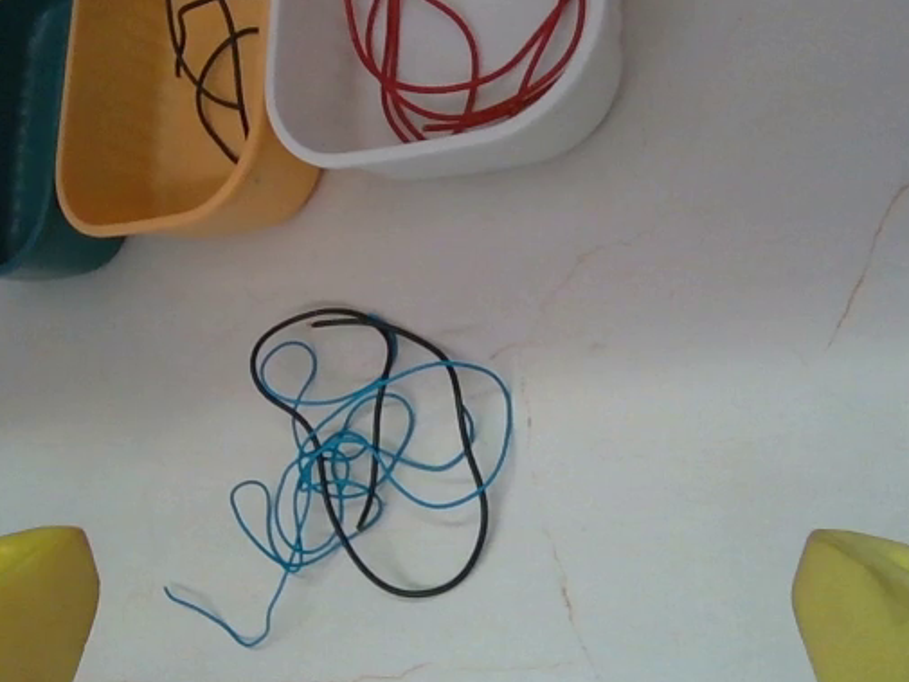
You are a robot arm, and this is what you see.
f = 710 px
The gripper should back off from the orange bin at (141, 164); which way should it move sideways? Right.
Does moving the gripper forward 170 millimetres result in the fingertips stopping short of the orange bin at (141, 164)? Yes.
